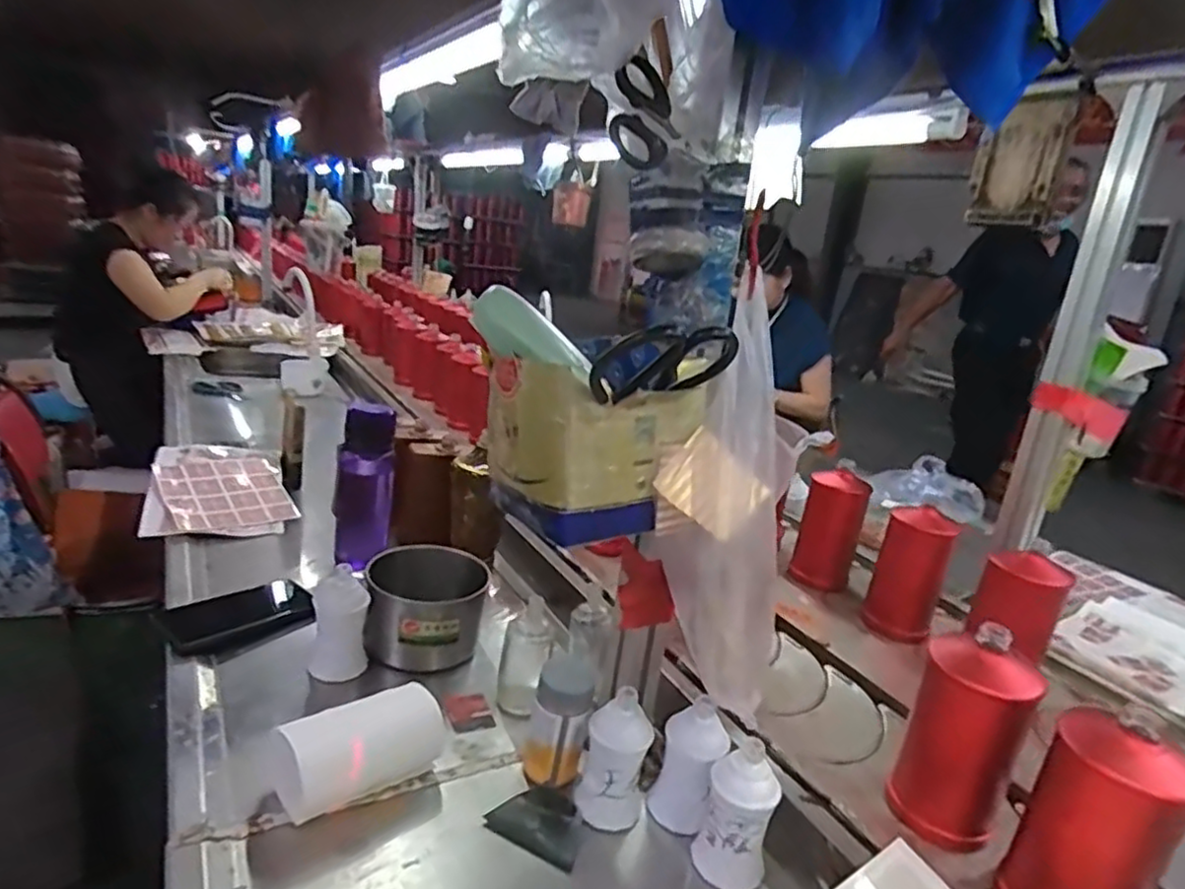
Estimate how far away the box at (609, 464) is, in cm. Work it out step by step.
Opposite edges: (486, 426), (699, 424)
True span ≈ 17.1 cm
Span in the image = √((699 − 486)² + (426 − 424)²) = 213 px
Focal length ≈ 690 px
Depth = focal length × true span ÷ span in the image = 690 × 17.1 ÷ 213 = 55.4 cm
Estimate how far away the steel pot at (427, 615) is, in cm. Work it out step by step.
Opposite edges: (427, 545), (427, 673)
True span ≈ 15.0 cm
Span in the image = 673 − 545 = 128 px
Depth = focal length × true span ÷ span in the image = 690 × 15.0 ÷ 128 = 80.9 cm
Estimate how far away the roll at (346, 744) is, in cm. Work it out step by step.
Opposite edges: (271, 782), (443, 717)
True span ≈ 16.0 cm
Span in the image = √((443 − 271)² + (782 − 717)²) = 184 px
Depth = focal length × true span ÷ span in the image = 690 × 16.0 ÷ 184 = 60.0 cm
